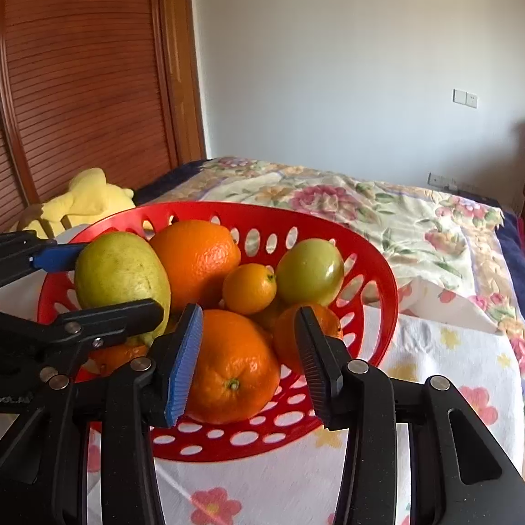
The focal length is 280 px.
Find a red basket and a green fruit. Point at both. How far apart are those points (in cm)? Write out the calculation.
Red basket: at (272, 231), depth ≈ 26.8 cm
Green fruit: at (310, 274), depth ≈ 18.4 cm
Gap across the image ≈ 3.6 cm
Depth gap = 26.8 − 18.4 = 8.4 cm
Straight-line distance = √(gap across the image² + depth gap²) = √(3.6² + 8.4²) = 9.1 cm
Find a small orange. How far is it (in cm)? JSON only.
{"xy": [236, 378], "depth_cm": 13.5}
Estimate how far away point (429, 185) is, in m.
1.620
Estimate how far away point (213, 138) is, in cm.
225.3
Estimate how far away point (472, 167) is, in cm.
138.3
